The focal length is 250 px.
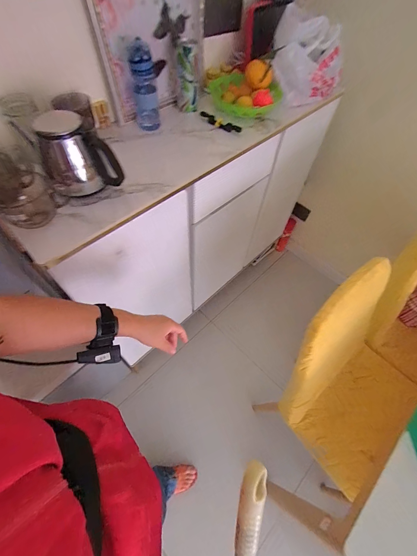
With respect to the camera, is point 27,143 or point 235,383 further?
point 235,383

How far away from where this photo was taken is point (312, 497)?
1.052 meters

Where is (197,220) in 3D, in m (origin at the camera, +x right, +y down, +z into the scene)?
(-0.034, -0.179, 0.797)

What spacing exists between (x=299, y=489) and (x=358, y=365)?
0.618 m

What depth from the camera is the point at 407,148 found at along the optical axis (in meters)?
1.282

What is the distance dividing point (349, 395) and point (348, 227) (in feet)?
3.560

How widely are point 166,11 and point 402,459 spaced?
1.379 meters

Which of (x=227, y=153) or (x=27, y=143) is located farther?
(x=227, y=153)

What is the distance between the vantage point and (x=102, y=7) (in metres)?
0.533

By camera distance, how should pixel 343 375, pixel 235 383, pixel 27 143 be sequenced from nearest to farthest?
pixel 27 143
pixel 343 375
pixel 235 383

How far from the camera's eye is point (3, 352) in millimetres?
348

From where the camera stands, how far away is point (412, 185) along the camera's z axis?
1350 mm

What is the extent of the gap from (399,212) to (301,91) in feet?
3.345

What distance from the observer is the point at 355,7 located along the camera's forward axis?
0.945 metres

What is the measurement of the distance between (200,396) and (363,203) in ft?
4.726

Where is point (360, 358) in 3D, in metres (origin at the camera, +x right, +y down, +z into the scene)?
(0.579, 0.305, 0.971)

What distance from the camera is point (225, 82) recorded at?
2.787 ft

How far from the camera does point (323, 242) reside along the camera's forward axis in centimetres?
167.9

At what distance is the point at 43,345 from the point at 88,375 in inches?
36.51

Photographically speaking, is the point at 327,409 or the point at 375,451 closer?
the point at 375,451

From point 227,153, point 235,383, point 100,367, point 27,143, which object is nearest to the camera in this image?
point 27,143

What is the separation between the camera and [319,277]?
68.72 inches

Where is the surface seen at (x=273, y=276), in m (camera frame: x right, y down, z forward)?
(0.430, -0.010, 1.697)
